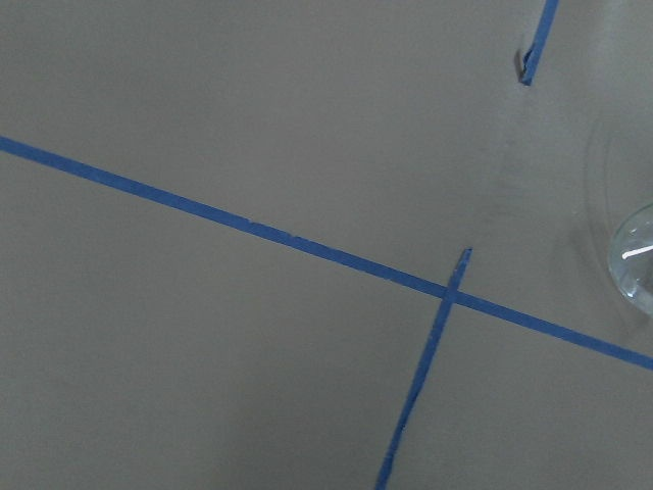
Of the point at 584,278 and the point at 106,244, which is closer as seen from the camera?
the point at 106,244

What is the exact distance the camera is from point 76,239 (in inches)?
13.56

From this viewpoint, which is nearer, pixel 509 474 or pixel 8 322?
pixel 8 322

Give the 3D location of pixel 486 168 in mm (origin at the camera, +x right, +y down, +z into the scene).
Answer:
(126, -62, 374)

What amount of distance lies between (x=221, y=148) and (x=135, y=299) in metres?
0.129

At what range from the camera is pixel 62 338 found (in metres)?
0.346

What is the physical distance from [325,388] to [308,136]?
194mm

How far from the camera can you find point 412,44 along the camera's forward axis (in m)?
0.363

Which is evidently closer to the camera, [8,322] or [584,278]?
[8,322]

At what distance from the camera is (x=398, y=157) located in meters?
0.366

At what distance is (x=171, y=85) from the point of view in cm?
34.6

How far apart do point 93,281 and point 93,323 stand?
0.031 metres

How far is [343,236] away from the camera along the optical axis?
1.194 feet

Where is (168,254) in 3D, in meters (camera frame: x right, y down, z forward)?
(-0.117, 0.006, 0.351)

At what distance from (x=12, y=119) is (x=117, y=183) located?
8.5 centimetres

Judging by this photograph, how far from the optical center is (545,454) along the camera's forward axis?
0.388 m

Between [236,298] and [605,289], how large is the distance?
0.981ft

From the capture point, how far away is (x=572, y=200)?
0.382m

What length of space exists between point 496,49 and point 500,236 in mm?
146

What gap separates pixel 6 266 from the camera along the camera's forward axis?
0.340 meters

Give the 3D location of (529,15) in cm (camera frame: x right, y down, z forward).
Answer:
(15.9, -18.2, 37.2)
